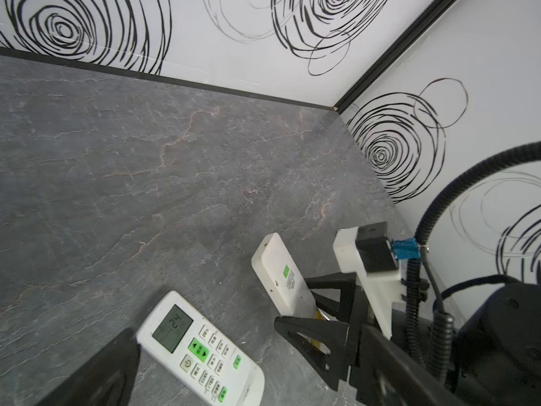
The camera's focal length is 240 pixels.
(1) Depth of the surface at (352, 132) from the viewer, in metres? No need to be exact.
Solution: 0.85 m
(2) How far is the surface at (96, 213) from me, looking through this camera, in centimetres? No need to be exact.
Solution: 25 cm
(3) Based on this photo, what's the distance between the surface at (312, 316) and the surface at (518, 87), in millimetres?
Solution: 691 mm
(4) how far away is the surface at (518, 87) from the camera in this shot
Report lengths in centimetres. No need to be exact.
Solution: 58 cm
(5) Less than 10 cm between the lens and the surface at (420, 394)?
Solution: yes
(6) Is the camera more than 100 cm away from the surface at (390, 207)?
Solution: no
